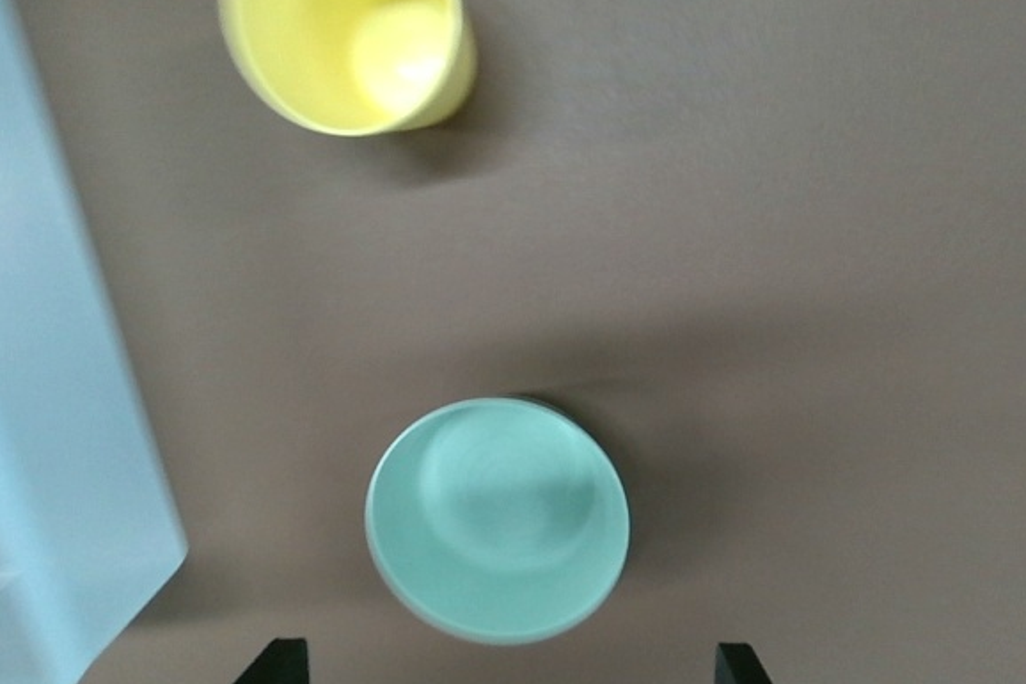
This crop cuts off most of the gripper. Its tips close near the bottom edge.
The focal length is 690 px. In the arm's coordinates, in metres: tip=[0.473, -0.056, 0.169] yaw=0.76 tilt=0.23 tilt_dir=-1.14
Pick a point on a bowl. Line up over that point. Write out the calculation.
Bowl: pixel (497, 521)
Going straight down, the gripper lands at: (563, 416)
Gap right in the image ~ -0.037 m
Gap up in the image ~ -0.063 m
Image right, in the arm's axes = (cos(yaw), sin(yaw)) = (cos(0.76), sin(0.76)) = (0.725, 0.689)
Image up, in the arm's axes = (-sin(yaw), cos(yaw)) = (-0.689, 0.725)
Move = gap right * image right + gap up * image up = -0.037 * (0.725, 0.689) + (-0.063) * (-0.689, 0.725) = (0.017, -0.071) m
New position = tip + move = (0.473, -0.056) + (0.017, -0.071) = (0.490, -0.127) m
Length of the move = sqrt(0.017**2 + (-0.071)**2) = 0.073 m
Already lined up (within 0.02 m)? 0.073 >= 0.02, so no
